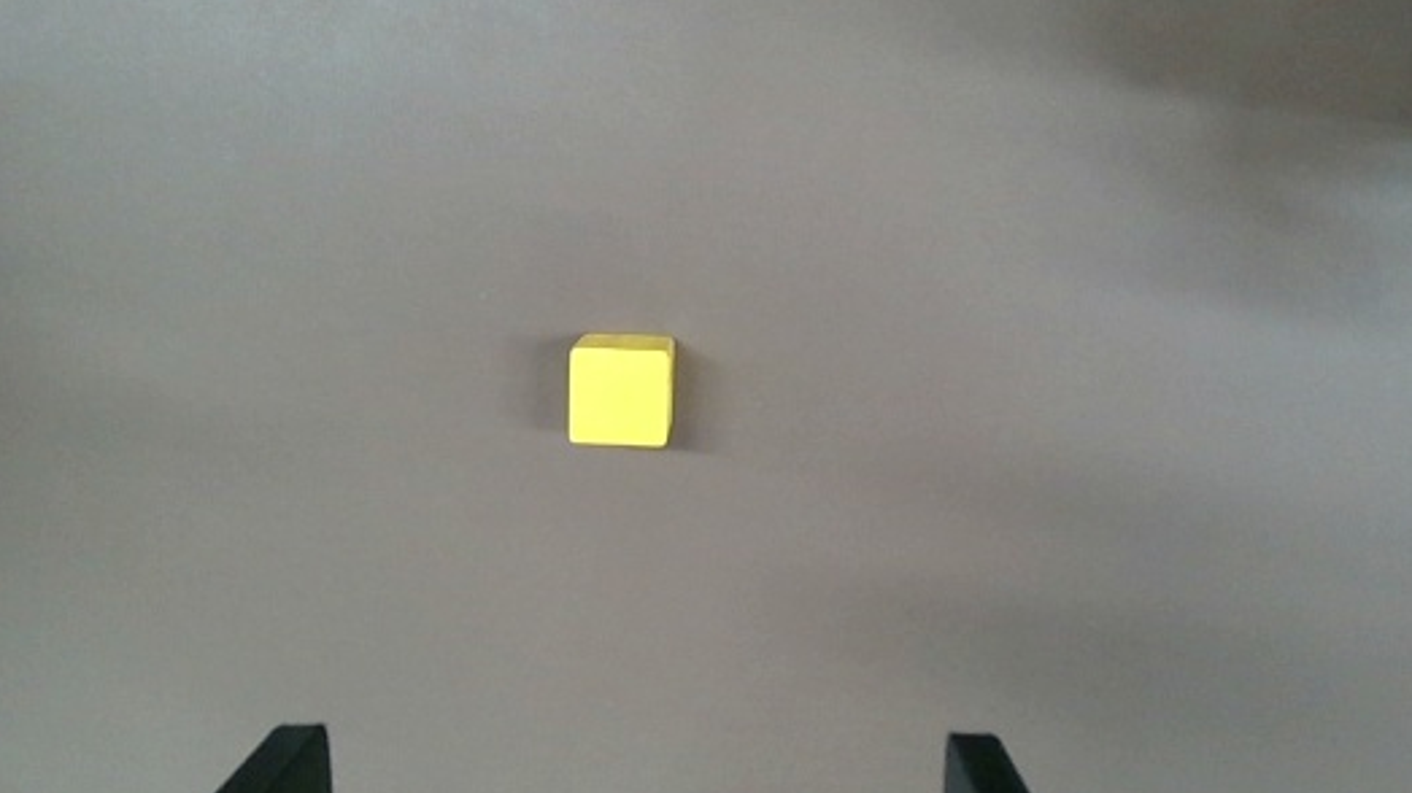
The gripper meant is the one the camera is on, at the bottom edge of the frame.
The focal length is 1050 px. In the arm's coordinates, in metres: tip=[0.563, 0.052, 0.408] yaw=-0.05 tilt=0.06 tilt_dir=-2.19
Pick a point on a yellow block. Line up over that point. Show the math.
Yellow block: pixel (622, 373)
Where the gripper would land: (713, 364)
Offset right in the image ≈ -0.043 m
Offset up in the image ≈ 0.004 m
Image right, in the arm's axes = (cos(yaw), sin(yaw)) = (cos(-0.05), sin(-0.05)) = (0.999, -0.050)
Image up, in the arm's axes = (-sin(yaw), cos(yaw)) = (0.050, 0.999)
Move = offset right * image right + offset up * image up = -0.043 * (0.999, -0.050) + 0.004 * (0.050, 0.999) = (-0.043, 0.006) m
New position = tip + move = (0.563, 0.052) + (-0.043, 0.006) = (0.520, 0.058) m
Distance to move = sqrt((-0.043)^2 + 0.006^2) = 0.043 m
Lined up to begin with (within 0.02 m)? 0.043 >= 0.02, so no
